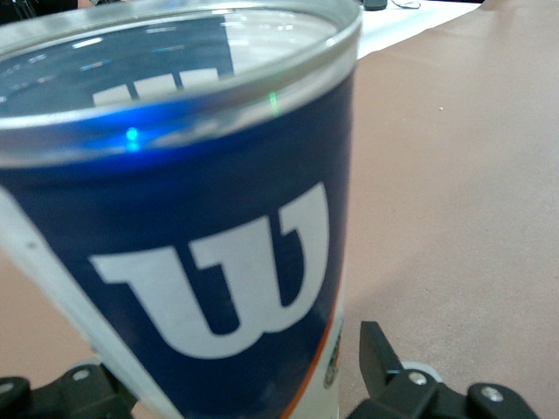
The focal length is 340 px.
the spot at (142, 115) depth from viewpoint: 86 millimeters
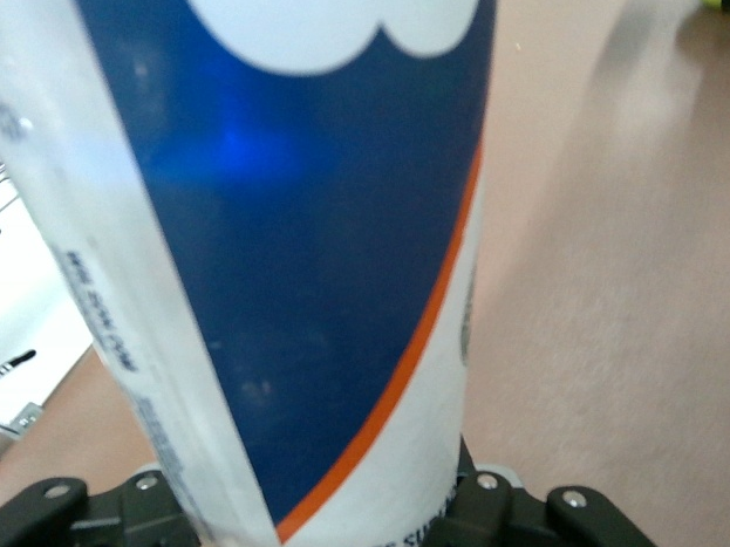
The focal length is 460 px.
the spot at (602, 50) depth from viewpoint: 391 millimeters
